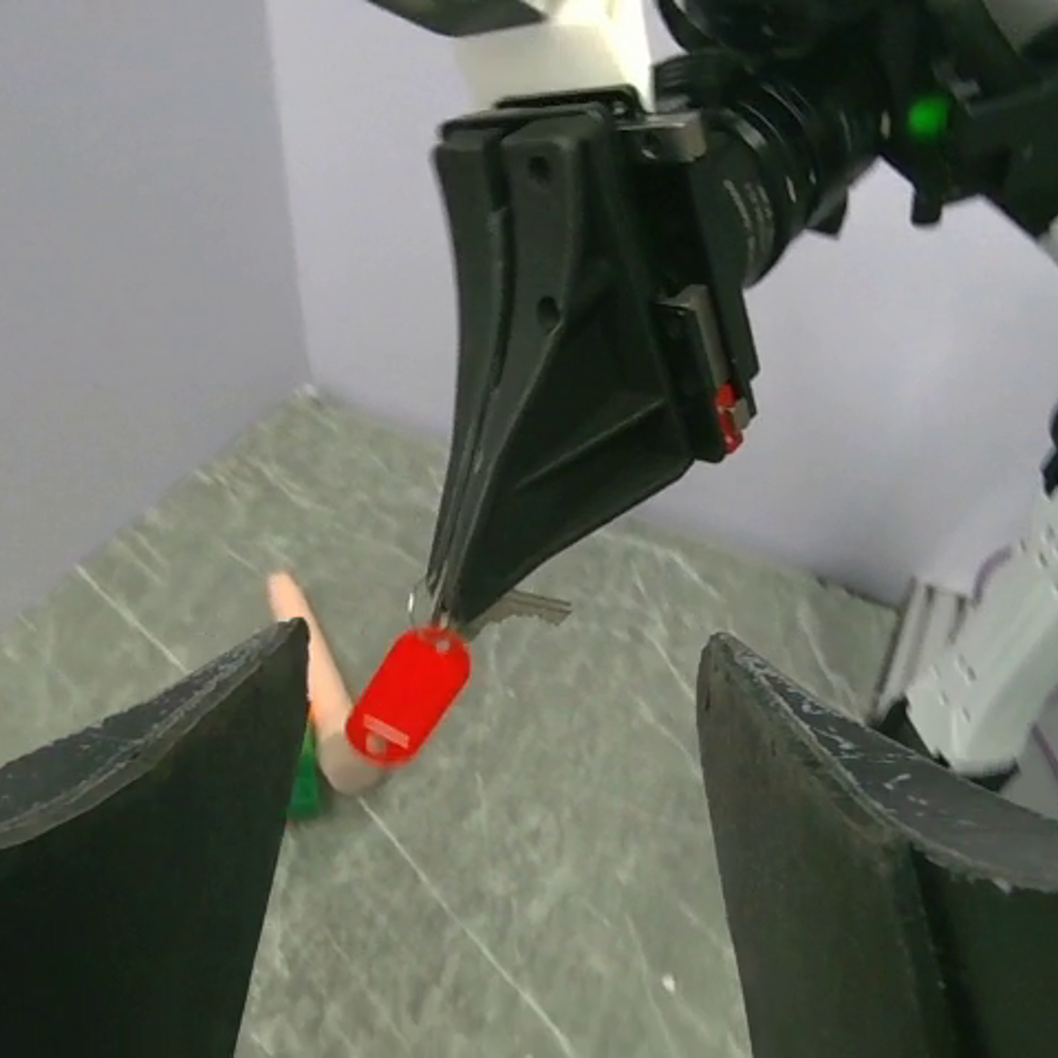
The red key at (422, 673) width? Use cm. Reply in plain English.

In reality, the red key at (422, 673) is 2.1 cm wide.

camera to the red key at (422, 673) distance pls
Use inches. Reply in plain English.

The estimated depth of the red key at (422, 673) from the camera is 10.0 in.

